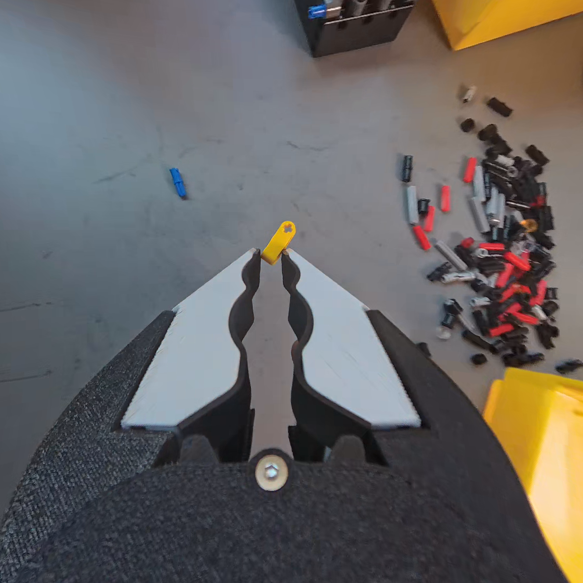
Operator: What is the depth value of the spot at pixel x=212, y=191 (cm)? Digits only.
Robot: 17.0
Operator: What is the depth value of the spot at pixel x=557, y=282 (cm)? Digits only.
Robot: 20.8
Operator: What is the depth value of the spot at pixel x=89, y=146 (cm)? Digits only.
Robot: 15.8
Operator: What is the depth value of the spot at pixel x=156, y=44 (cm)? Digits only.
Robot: 16.6
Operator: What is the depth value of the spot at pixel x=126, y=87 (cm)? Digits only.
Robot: 16.3
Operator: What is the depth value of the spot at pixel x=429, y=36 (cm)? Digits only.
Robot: 19.7
